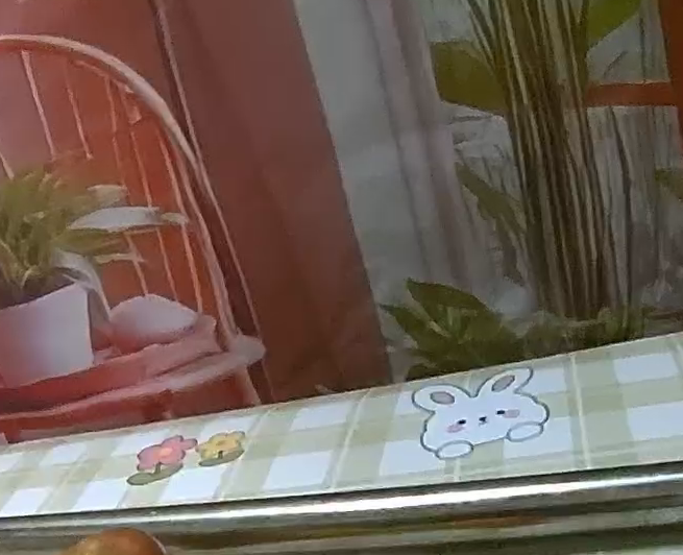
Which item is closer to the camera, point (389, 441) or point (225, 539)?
point (225, 539)

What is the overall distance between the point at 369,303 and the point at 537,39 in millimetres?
266

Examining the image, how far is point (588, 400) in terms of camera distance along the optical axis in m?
0.408

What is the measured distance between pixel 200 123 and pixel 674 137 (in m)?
0.383

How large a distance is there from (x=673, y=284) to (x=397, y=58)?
293 millimetres

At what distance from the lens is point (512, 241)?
64.5cm

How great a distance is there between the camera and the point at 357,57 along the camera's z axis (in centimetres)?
60.8

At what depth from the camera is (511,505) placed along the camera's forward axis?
0.303 metres

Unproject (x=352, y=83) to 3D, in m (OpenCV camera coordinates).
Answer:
(0.007, -0.156, 0.617)

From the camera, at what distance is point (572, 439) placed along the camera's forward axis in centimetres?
37.4

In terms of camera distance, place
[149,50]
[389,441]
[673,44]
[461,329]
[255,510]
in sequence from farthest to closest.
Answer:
[461,329] > [149,50] > [673,44] > [389,441] > [255,510]

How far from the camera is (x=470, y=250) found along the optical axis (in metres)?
0.654

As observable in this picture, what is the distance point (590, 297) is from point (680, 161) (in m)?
0.142

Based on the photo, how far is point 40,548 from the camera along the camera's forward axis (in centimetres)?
38.3

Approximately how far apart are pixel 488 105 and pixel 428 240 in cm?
12.5

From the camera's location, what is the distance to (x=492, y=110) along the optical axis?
60.8cm

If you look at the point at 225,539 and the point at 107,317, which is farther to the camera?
the point at 107,317

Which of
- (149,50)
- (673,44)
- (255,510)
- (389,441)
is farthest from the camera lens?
(149,50)

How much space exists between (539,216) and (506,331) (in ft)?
0.355

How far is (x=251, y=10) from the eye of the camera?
601 millimetres

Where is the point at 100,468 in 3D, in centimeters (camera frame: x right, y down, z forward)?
(-16.0, 12.0, 48.7)

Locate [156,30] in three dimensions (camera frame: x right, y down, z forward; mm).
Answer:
(-151, -207, 612)

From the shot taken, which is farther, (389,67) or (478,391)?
(389,67)
